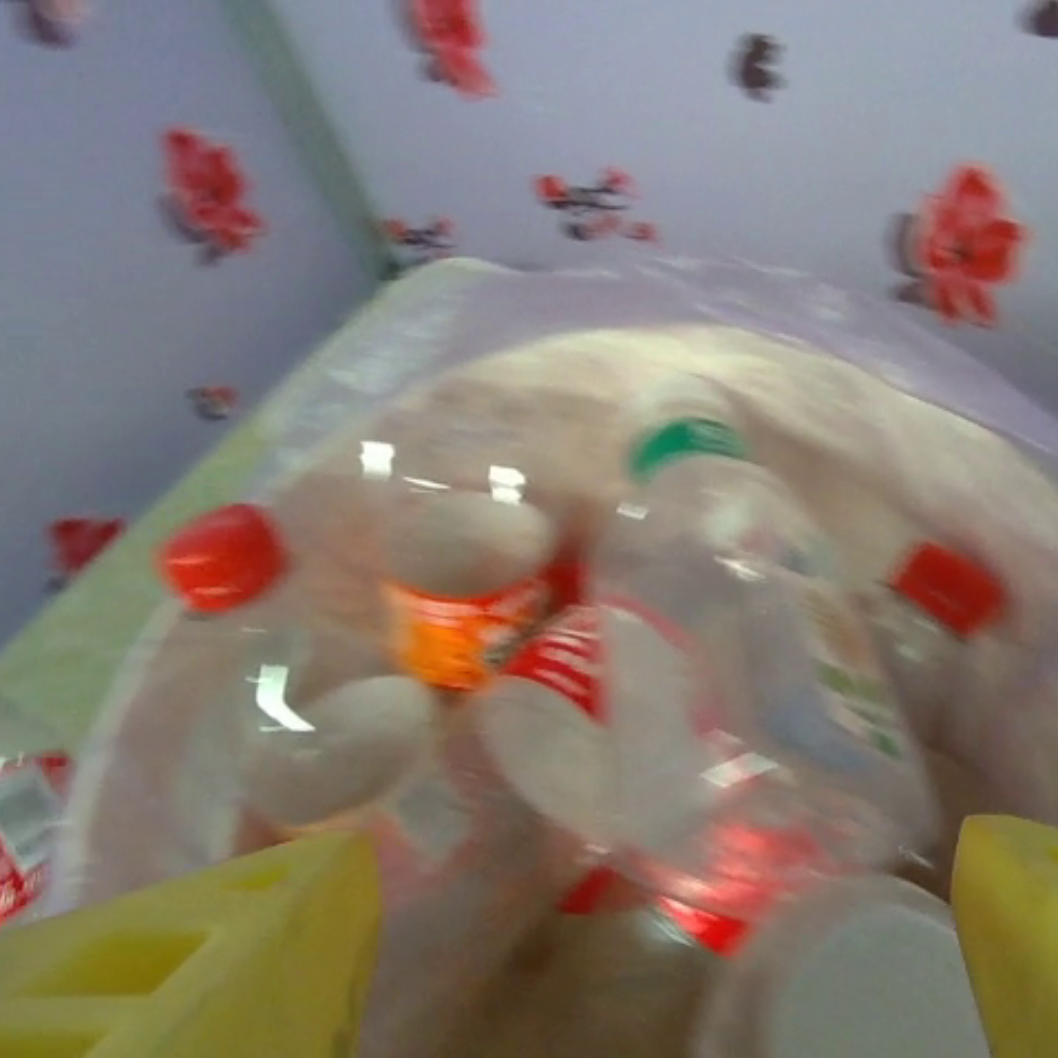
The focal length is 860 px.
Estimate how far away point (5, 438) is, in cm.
69.2
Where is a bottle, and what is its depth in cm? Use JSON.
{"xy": [767, 760], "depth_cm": 18.2}
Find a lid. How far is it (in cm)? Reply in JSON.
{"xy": [224, 559], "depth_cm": 22.2}
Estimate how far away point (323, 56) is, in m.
0.747
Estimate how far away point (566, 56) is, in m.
0.610
